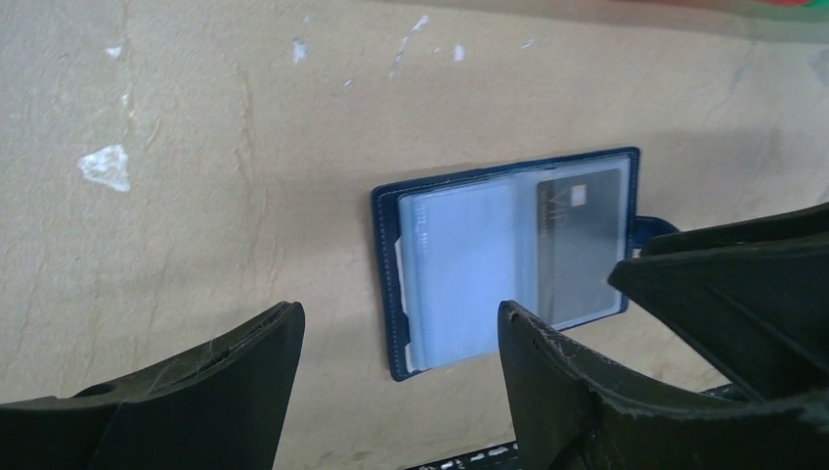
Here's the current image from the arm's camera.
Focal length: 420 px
**Question:** Does shifting the card holder at [519, 230] leftward increase its distance from the gripper? True or false?
**Answer:** False

**Question:** Is it true that advancing the gripper 3.7cm would make its fingertips undershoot the thin credit card at [580, 208]? True or false?
**Answer:** True

**Question:** Seen in this image, does the gripper lie right or left of the thin credit card at [580, 208]?
**Answer:** Left

